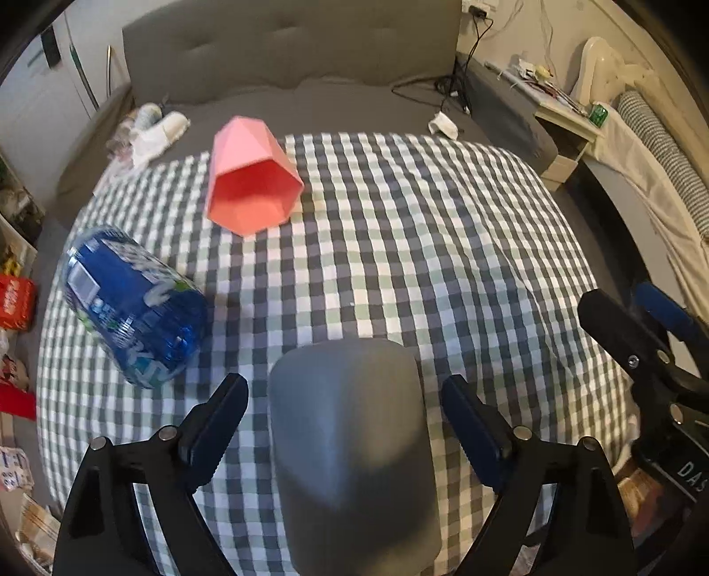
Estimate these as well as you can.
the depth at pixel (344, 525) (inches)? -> Approx. 3 in
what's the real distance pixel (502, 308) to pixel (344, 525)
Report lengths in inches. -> Approx. 7 in
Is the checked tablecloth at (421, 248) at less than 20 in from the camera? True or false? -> True
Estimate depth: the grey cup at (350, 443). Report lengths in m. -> Approx. 0.09 m
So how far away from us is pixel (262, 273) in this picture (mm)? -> Approx. 181 mm
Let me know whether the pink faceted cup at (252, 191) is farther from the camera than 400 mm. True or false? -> False
